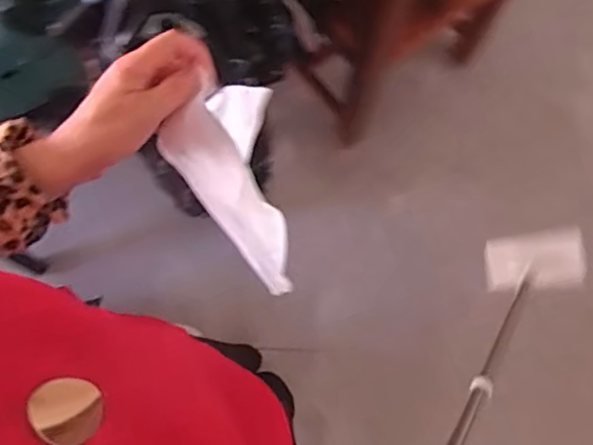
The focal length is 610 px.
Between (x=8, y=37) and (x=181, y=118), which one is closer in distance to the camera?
(x=181, y=118)

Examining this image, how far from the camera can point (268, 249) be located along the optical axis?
574 millimetres

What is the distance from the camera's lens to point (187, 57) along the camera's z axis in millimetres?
440

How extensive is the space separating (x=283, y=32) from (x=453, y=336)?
75.6cm

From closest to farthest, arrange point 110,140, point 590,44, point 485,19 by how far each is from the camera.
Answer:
point 110,140, point 485,19, point 590,44

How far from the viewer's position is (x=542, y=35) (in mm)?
1678

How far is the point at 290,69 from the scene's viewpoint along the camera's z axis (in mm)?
1513

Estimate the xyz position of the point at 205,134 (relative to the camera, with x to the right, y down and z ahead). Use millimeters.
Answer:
(-69, -67, 464)

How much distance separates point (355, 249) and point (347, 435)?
0.43 metres

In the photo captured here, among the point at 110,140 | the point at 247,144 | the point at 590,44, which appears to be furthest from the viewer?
the point at 590,44

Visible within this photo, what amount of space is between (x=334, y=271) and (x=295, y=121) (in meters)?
0.39

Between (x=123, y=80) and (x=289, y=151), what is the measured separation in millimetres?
1146

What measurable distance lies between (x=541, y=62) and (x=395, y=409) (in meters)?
0.99

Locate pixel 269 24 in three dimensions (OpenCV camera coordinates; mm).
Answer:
(-57, -408, 1269)

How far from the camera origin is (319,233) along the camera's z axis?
150.1 centimetres

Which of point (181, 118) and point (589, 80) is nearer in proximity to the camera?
point (181, 118)

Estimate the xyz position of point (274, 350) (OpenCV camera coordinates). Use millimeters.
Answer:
(-53, 304, 1456)

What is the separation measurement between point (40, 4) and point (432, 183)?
0.92 metres

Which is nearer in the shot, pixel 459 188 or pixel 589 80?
pixel 459 188

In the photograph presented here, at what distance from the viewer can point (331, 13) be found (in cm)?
117.1

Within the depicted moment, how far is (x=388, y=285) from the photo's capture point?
1435mm

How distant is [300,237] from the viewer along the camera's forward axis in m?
1.51

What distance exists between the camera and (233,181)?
50.8cm
